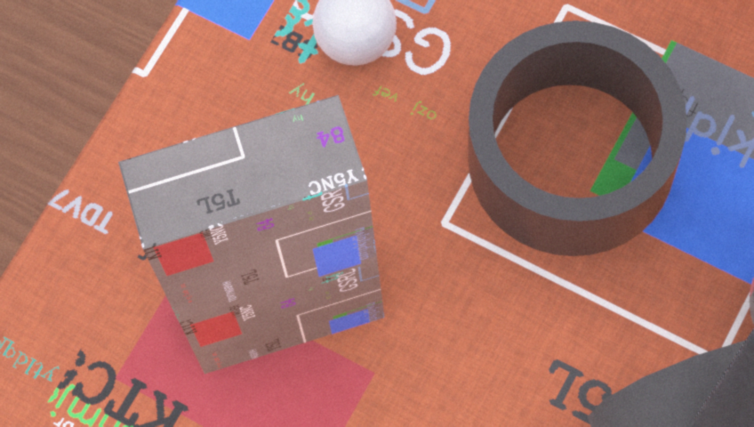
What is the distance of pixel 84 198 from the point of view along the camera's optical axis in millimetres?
862

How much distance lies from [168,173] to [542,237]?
21.6cm

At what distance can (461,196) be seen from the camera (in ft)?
2.80

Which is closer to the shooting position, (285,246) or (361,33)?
(285,246)

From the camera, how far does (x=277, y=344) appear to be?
2.699 feet

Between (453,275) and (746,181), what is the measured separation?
0.14 metres

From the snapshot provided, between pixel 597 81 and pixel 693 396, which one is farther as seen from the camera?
pixel 597 81

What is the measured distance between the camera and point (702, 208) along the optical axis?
848mm

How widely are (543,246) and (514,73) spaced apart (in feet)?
0.27

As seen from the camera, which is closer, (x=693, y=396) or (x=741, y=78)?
(x=693, y=396)

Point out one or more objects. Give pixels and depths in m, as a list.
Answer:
- box (260, 233): 0.688 m

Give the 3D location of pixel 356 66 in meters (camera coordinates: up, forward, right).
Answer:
(0.071, 0.880, -0.010)

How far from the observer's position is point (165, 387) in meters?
0.83

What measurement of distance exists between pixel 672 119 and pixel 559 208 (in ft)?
0.22

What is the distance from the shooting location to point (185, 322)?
0.76m

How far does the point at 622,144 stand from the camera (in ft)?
2.82

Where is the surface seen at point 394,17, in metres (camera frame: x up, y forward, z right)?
(0.093, 0.860, 0.008)

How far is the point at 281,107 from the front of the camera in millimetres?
874
